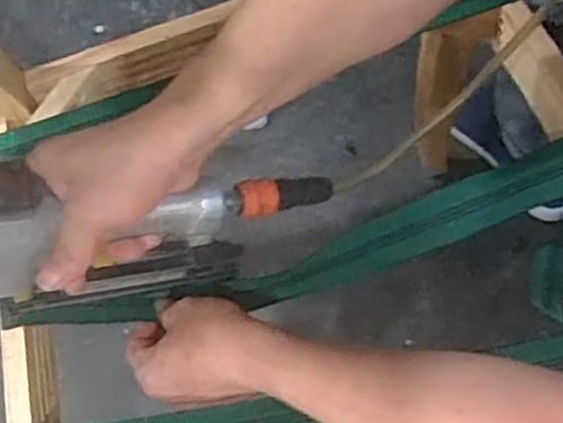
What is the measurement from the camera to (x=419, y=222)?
1.941ft

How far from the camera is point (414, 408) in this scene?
411mm

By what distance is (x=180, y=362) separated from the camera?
0.515 metres

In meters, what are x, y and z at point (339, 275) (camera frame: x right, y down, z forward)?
(0.047, 0.052, 0.608)

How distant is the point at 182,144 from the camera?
0.457 meters

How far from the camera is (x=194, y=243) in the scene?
21.72 inches

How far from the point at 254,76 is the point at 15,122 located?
300 millimetres

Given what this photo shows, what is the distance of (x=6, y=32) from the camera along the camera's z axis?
120.0 cm

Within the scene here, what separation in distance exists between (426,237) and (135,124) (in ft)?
0.844

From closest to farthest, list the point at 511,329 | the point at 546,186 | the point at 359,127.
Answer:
the point at 546,186, the point at 511,329, the point at 359,127

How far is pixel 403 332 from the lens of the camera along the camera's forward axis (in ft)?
3.180

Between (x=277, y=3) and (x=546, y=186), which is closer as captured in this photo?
(x=277, y=3)

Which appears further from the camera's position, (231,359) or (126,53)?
(126,53)

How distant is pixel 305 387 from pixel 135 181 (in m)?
0.165

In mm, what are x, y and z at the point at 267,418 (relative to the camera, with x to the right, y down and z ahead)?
(-9, 142, 505)

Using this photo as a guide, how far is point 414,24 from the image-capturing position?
17.28 inches

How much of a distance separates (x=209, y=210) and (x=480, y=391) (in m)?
0.220

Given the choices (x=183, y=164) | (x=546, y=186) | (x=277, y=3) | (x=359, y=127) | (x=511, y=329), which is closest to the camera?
(x=277, y=3)

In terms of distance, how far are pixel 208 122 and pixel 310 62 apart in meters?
0.071

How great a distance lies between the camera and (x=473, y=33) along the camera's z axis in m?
0.682

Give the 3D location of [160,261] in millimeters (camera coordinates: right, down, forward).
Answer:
(-92, 38, 568)

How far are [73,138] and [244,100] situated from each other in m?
0.110

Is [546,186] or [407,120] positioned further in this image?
[407,120]
